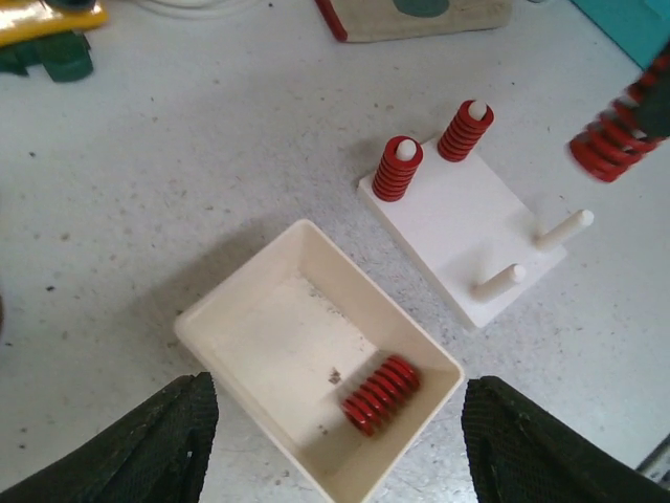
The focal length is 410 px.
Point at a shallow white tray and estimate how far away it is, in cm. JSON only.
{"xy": [298, 316], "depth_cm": 31.9}
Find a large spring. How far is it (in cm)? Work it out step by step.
Location: (403, 154)
Edges: (381, 160), (411, 177)
Apparent size = sqrt((411 - 381)**2 + (177 - 160)**2) = 34 px
Physical size ~ 2.7 cm
Distance from the camera = focal length * physical size / apparent size = 410 * 2.7 / 34 = 32.6 cm
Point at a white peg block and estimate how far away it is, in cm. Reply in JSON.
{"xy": [580, 220], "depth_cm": 30.8}
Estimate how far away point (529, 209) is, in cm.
39.2
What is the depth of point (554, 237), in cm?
33.8
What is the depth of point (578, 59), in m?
0.493
